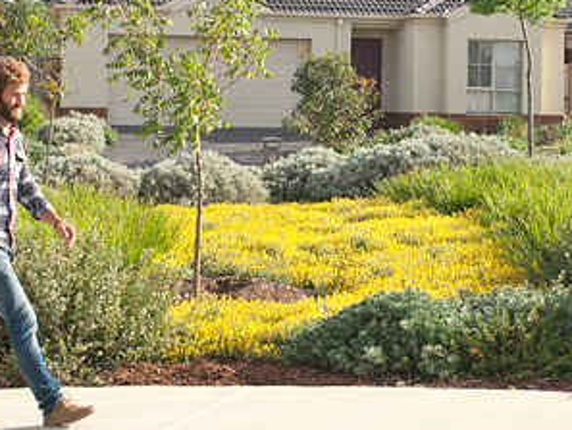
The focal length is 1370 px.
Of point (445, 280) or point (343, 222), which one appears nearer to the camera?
point (445, 280)

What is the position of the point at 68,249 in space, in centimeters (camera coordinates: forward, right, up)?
(899, -140, -22)

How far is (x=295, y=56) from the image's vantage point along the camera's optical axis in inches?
1461

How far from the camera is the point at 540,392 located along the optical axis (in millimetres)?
7349

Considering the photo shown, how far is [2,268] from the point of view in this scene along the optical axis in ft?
22.8

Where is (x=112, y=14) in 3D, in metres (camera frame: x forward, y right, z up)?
(11.64, -1.46, 1.69)

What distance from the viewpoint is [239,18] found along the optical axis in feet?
36.3

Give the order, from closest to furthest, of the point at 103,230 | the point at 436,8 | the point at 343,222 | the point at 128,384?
the point at 128,384, the point at 103,230, the point at 343,222, the point at 436,8

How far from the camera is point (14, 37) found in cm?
1837

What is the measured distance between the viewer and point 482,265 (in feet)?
37.5

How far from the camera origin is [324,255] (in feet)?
40.9

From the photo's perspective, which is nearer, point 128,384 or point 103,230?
point 128,384

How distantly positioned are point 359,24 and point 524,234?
26378 millimetres

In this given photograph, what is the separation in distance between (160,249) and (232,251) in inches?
65.0

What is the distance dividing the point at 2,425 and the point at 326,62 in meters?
22.3

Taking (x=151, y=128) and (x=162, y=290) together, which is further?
(x=151, y=128)

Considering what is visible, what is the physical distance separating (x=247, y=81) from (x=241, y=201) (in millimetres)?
19515

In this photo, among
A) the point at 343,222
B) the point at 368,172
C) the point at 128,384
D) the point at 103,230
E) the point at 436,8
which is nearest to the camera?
the point at 128,384

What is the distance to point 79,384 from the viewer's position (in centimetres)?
819

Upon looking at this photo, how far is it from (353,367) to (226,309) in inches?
70.3

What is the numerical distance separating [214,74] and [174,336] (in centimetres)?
314

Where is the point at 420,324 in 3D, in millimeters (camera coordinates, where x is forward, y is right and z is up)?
(8233, 813, -661)

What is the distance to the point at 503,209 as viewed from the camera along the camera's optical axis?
12.7 metres
